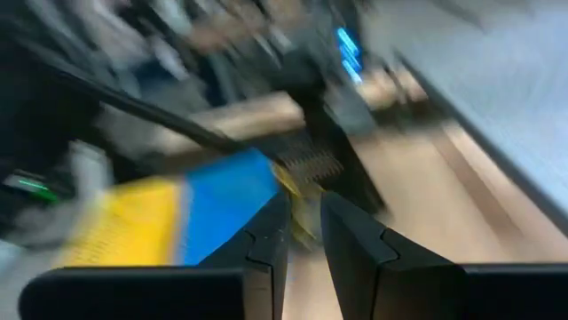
the spot at (161, 156) or the spot at (372, 308) farther away ... spot at (161, 156)
the spot at (361, 296) or the spot at (539, 270) farther away ... spot at (361, 296)
the spot at (60, 187) or the spot at (350, 218) farther away ... spot at (60, 187)
the spot at (63, 207) depth from viewpoint (centimeters) ... 55.9
real distance the spot at (350, 218) to the spot at (372, 308) (centimeters) ... 2.4
Distance (the spot at (63, 207), the spot at (539, 270)) (centimeters) ... 70.2
